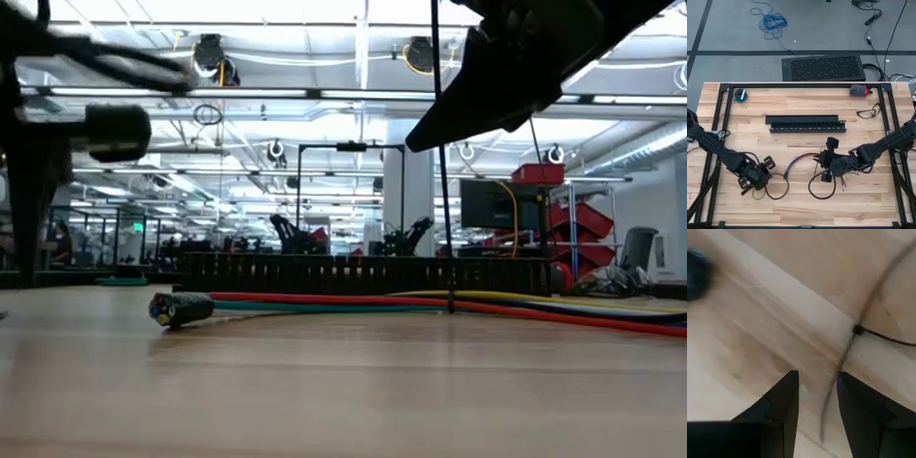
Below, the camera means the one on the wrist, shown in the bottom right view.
> how much further forward from the fingertips to the looped ziptie located at (878, 330)
Looks like 0.9 cm.
> What is the two-direction offset between the gripper axis and the looped ziptie located at (878, 330)?
3.0 cm to the right and 2.5 cm up, then it's aligned.
